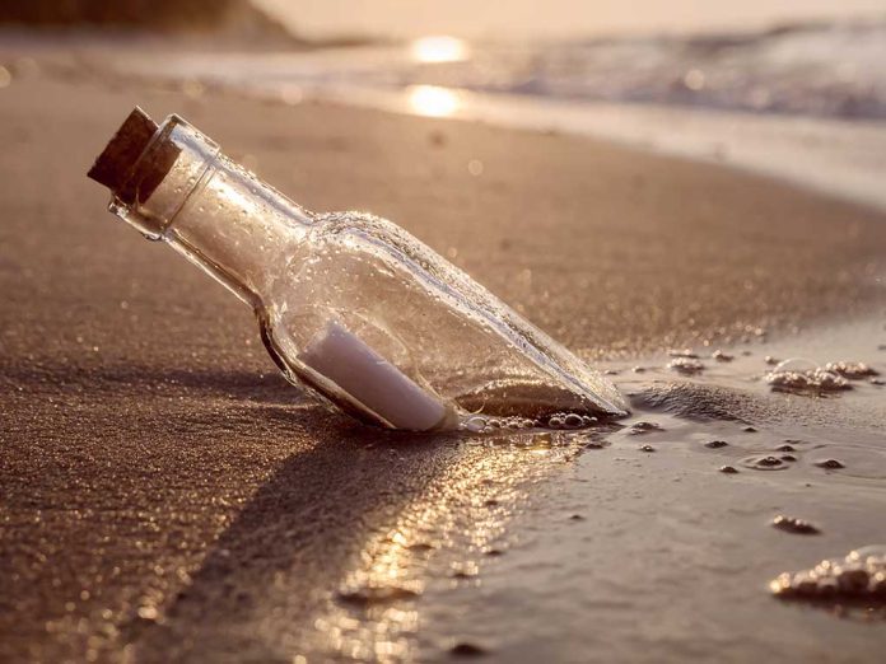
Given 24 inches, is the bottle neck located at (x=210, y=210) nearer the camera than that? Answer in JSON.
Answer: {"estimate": true}
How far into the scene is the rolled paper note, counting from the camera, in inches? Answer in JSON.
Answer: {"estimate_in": 17.8}
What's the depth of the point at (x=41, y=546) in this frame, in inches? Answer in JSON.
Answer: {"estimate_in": 15.5}
